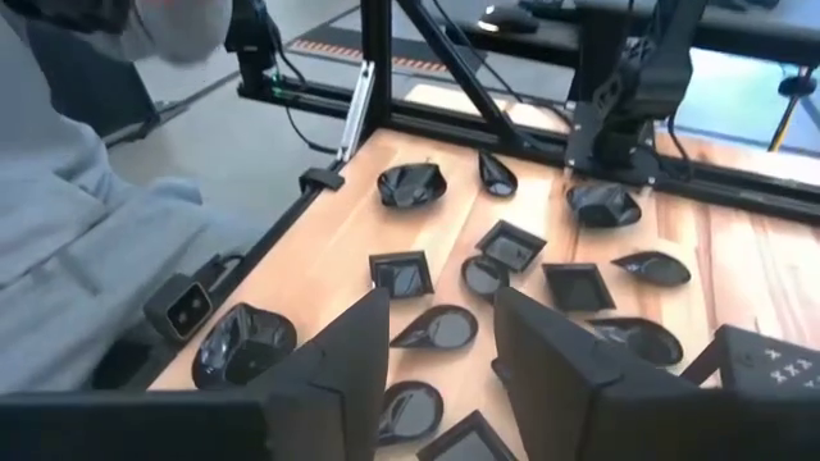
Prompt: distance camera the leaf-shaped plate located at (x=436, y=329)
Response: About 15.7 inches

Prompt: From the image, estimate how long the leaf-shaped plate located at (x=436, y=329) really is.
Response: About 2.7 inches

